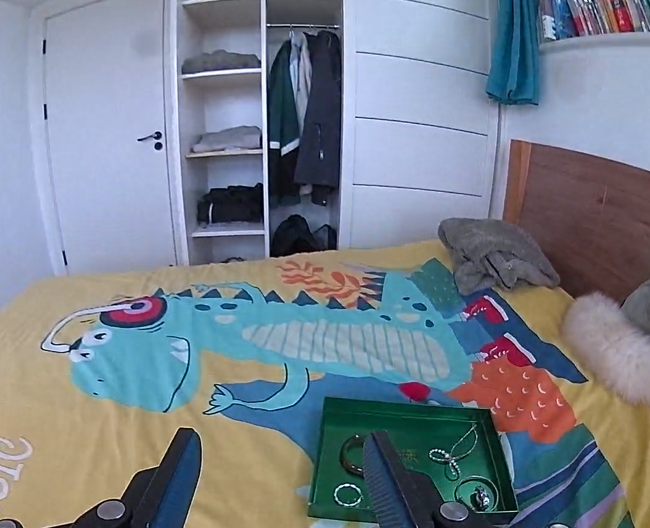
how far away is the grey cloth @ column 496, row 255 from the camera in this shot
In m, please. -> It's 0.957 m away.
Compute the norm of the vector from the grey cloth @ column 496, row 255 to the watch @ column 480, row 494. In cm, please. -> Roughly 66.4 cm in a straight line.
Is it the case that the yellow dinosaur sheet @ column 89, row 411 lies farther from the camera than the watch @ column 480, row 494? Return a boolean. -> True
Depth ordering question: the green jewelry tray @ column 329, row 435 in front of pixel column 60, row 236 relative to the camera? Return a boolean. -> True
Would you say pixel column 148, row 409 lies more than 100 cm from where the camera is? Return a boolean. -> False
